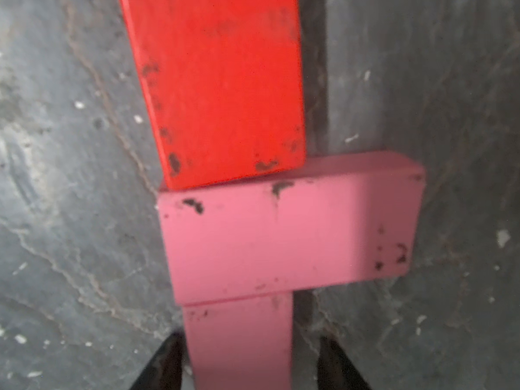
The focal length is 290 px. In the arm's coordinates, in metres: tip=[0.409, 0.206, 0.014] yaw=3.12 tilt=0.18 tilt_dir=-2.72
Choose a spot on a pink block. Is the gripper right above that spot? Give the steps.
Pink block: pixel (239, 333)
Spot straight below the gripper: (255, 350)
Gap right in the picture ≈ -0.006 m
Gap up in the picture ≈ 0.020 m
Picture right, in the arm's axes = (cos(yaw), sin(yaw)) = (cos(3.12), sin(3.12)) = (-1.000, 0.022)
Picture up, in the arm's axes = (-sin(yaw), cos(yaw)) = (-0.022, -1.000)
Move = gap right × picture right + gap up × picture up = -0.006 × (-1.000, 0.022) + 0.020 × (-0.022, -1.000) = (0.006, -0.020) m
Goal = tip + move = (0.409, 0.206) + (0.006, -0.020) = (0.415, 0.186) m
Length of the move = √(0.006² + (-0.020)²) = 0.021 m
Lined up (within 0.02 m)? 0.021 ≥ 0.02, so no
